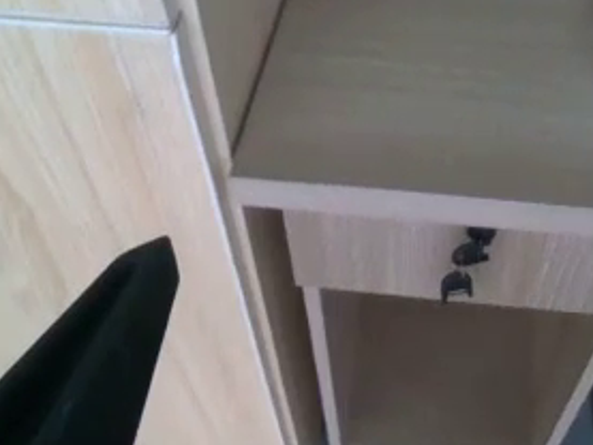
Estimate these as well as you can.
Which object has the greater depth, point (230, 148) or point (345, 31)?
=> Given point (230, 148) and point (345, 31), the farther one from the lens is point (345, 31).
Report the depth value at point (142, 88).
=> Along the camera's viewing axis, point (142, 88) is 44.0 centimeters out.
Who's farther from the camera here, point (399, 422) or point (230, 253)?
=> Given point (399, 422) and point (230, 253), the farther one from the lens is point (399, 422).
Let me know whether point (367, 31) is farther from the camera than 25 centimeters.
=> yep
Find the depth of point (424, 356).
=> Point (424, 356) has a depth from the camera of 99.0 centimeters.
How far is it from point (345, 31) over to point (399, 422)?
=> The direct distance between point (345, 31) and point (399, 422) works out to 56.7 centimeters.
